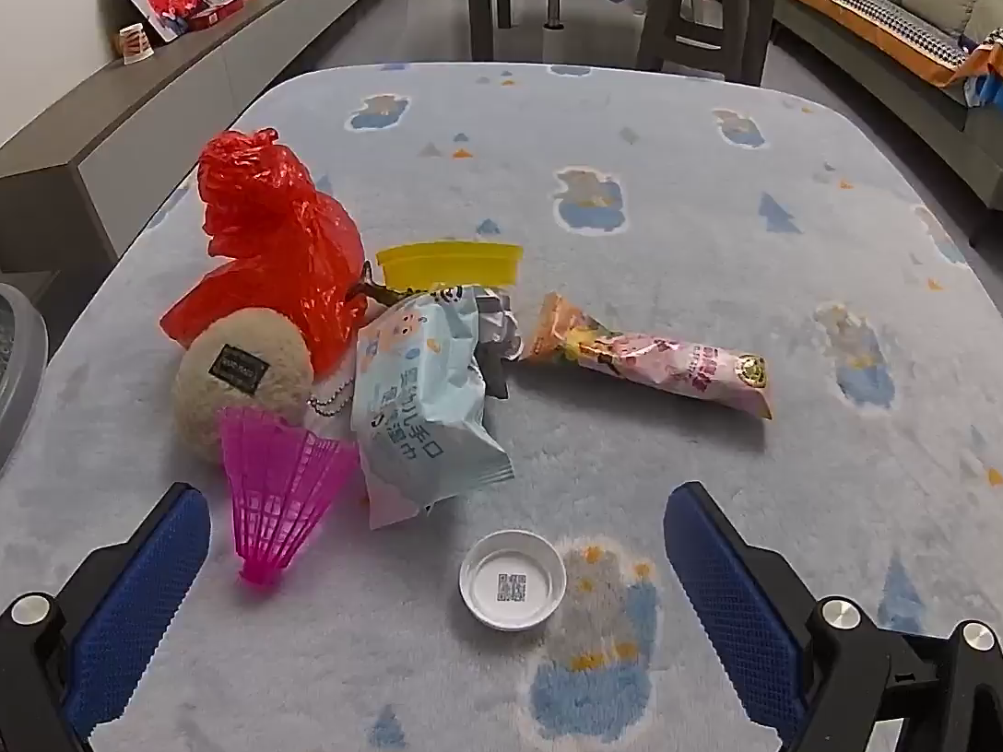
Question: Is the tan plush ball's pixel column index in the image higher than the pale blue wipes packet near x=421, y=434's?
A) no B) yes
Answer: A)

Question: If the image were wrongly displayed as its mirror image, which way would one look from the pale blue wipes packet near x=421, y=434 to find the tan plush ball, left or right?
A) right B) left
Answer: A)

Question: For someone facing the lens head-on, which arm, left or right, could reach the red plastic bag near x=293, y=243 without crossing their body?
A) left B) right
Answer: B)

